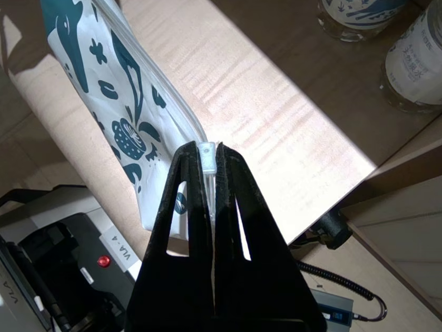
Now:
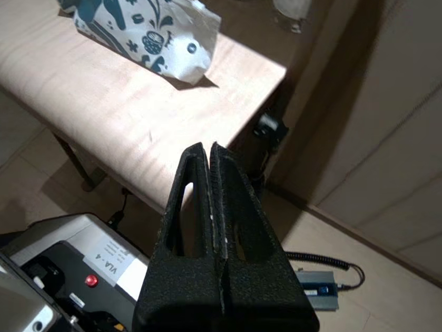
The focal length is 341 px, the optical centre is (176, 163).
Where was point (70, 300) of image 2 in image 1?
[81, 274]
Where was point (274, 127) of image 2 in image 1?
[335, 232]
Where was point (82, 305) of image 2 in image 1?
[91, 282]
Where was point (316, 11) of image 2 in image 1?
out of view
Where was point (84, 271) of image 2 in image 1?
[98, 250]
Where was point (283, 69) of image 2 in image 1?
[371, 167]
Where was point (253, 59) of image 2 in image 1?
[332, 140]
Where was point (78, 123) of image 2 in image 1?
[95, 177]
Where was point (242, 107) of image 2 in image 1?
[300, 212]
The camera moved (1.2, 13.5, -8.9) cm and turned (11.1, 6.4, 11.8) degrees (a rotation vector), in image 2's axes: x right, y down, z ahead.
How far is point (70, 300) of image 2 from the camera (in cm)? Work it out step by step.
In image 1: (81, 274)
Lens distortion: small
Corrected for the turn = (81, 274) rotated by (-11.1, -6.4, -11.8) degrees = (63, 383)
Parallax in y = 383 - 300 = 83 px
Pixels from centre = 383 - 163 = 220 px
Depth = (focal length · move down - pixels from centre · move ahead) / parallax = (341 · 13.5 - 220 · (-8.9)) / 83 = (4603.5 - (-1958)) / 83 = 6561.5 / 83 = 79.1 cm
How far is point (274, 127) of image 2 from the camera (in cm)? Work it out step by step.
In image 1: (335, 232)
Lens distortion: small
Corrected for the turn = (335, 232) rotated by (-11.1, -6.4, -11.8) degrees = (315, 268)
Parallax in y = 268 - 127 = 141 px
Pixels from centre = 268 - 163 = 105 px
Depth = (focal length · move down - pixels from centre · move ahead) / parallax = (341 · 13.5 - 105 · (-8.9)) / 141 = (4603.5 - (-934.5)) / 141 = 5538 / 141 = 39.3 cm
